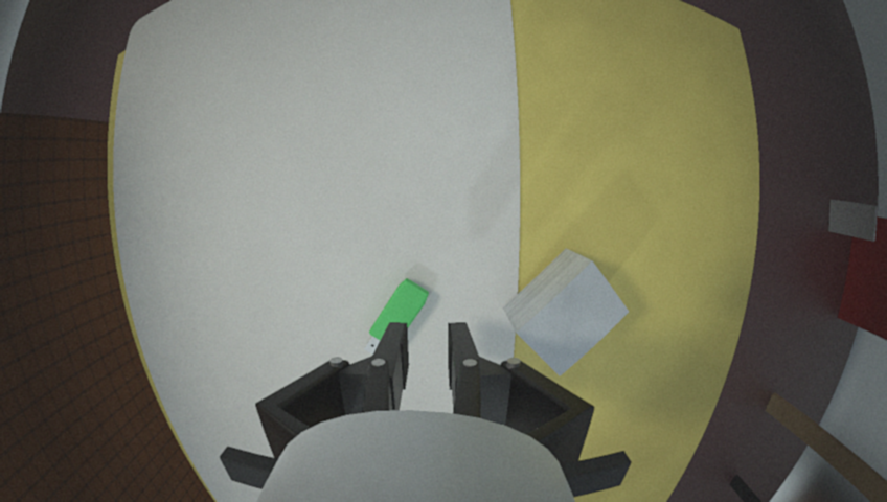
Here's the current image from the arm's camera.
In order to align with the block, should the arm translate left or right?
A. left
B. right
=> B
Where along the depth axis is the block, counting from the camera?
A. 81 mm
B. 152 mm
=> B
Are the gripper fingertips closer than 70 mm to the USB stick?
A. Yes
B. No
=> A
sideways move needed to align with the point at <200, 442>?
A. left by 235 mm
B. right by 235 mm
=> A
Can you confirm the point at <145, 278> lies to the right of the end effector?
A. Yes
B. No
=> B
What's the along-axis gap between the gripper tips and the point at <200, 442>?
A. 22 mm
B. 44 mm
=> B
